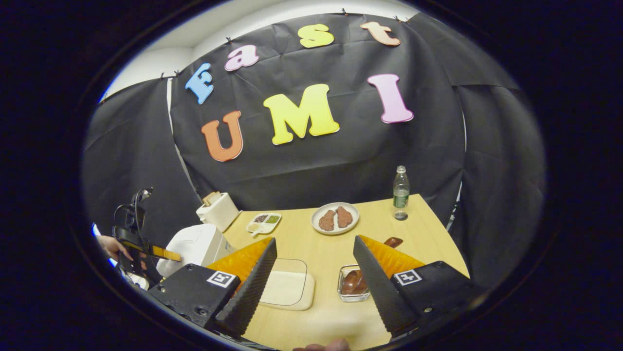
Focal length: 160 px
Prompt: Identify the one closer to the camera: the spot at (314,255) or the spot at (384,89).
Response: The spot at (314,255)

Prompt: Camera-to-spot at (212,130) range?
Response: 77.3 centimeters

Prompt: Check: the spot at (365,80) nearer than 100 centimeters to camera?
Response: Yep

